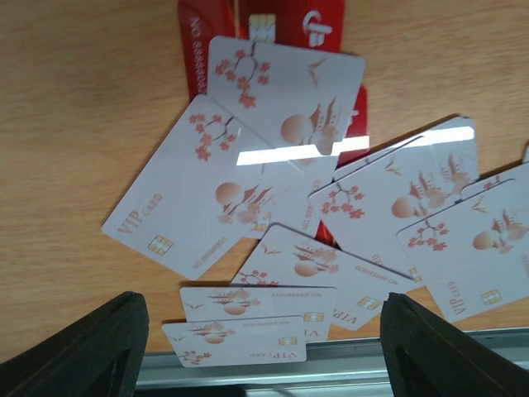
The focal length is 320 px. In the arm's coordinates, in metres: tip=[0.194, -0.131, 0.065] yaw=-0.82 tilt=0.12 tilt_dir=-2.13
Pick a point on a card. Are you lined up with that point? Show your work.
Card: at (273, 339)
Spot straight below the gripper: (261, 201)
Offset right in the image ≈ 0.008 m
Offset up in the image ≈ -0.106 m
Image right, in the arm's axes = (cos(yaw), sin(yaw)) = (cos(-0.82), sin(-0.82)) = (0.682, -0.731)
Image up, in the arm's axes = (-sin(yaw), cos(yaw)) = (0.731, 0.682)
Move = offset right × image right + offset up × image up = 0.008 × (0.682, -0.731) + (-0.106) × (0.731, 0.682) = (-0.072, -0.078) m
Goal = tip + move = (0.194, -0.131) + (-0.072, -0.078) = (0.122, -0.209) m
Length of the move = √((-0.072)² + (-0.078)²) = 0.106 m
Lined up (within 0.02 m)? 0.106 ≥ 0.02, so no
